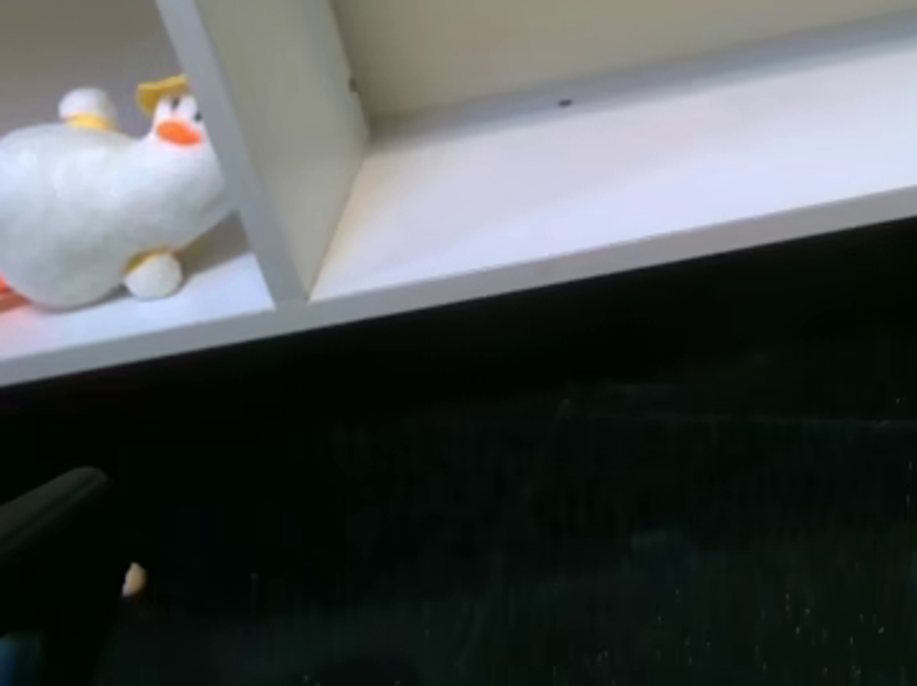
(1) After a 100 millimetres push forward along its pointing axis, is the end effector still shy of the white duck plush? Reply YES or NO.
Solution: YES.
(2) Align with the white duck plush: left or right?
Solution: Left.
